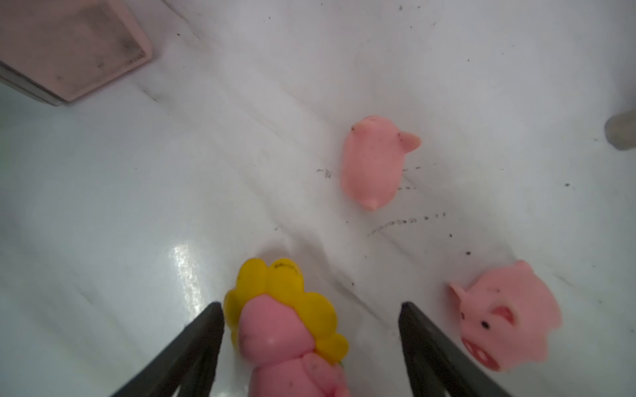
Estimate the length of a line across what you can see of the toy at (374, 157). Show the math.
True span: about 4.0 cm
Edge pixels: (354, 199), (392, 122)
Apparent span = sqrt((392 - 354)^2 + (199 - 122)^2) = 86 px
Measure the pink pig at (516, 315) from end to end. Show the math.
True span: about 4.5 cm
Edge pixels: (461, 333), (556, 302)
Apparent span = sqrt((556 - 461)^2 + (333 - 302)^2) = 100 px
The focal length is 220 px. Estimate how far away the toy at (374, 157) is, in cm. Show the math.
Depth = focal length * true span / apparent span = 220 * 4.0 / 86 = 10.2 cm
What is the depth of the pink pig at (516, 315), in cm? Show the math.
Depth = focal length * true span / apparent span = 220 * 4.5 / 100 = 9.9 cm
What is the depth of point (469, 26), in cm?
15.5
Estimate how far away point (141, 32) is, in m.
0.115
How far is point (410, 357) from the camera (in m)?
0.086
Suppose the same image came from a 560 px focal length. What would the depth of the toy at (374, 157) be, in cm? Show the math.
Depth = focal length * true span / apparent span = 560 * 4.0 / 86 = 26.0 cm
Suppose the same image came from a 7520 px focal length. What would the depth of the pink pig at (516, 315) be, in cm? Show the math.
Depth = focal length * true span / apparent span = 7520 * 4.5 / 100 = 338.4 cm
